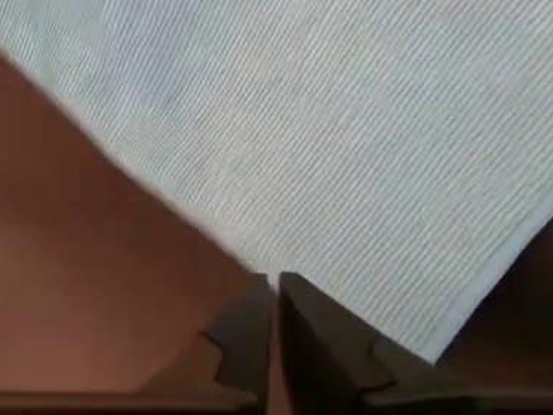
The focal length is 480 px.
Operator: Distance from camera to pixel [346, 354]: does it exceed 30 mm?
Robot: yes
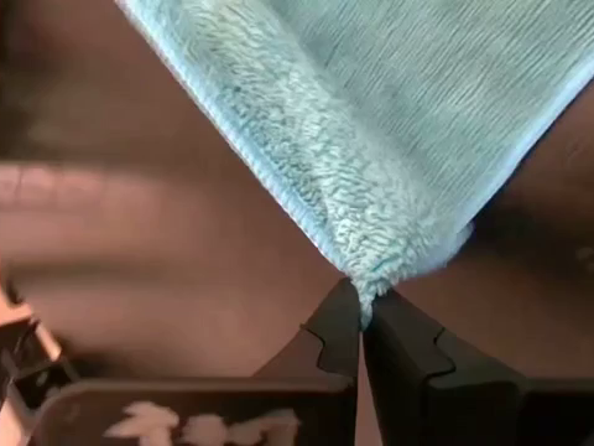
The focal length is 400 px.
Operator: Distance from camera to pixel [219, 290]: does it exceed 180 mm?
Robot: yes
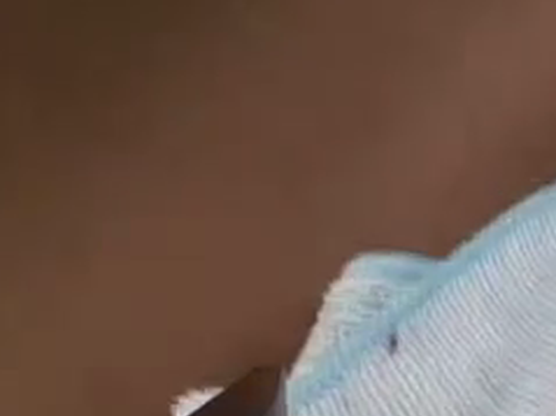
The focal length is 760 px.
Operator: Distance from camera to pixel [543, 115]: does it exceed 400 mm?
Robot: no
